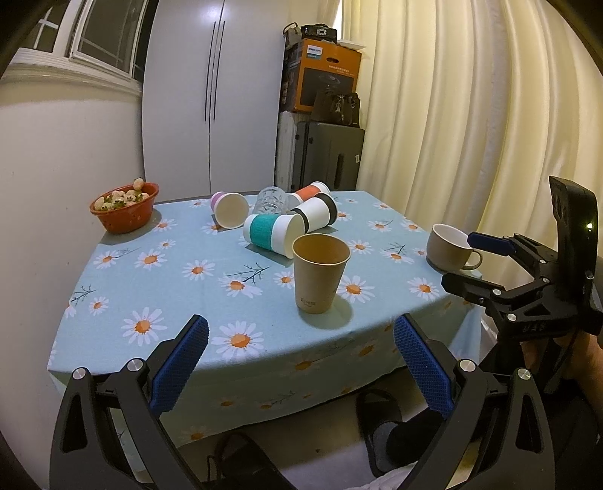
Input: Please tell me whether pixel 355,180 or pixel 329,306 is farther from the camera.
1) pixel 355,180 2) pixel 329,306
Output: 1
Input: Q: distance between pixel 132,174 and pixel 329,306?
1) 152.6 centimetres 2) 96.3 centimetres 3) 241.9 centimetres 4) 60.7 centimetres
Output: 1
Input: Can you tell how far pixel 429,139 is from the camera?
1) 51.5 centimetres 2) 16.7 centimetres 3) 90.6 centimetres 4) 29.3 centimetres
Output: 3
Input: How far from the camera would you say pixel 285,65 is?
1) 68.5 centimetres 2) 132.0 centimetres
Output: 2
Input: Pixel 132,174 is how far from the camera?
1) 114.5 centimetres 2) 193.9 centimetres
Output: 1
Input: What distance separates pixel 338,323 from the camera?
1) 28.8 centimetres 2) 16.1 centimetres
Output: 1
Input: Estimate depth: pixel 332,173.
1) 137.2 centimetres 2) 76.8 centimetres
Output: 1
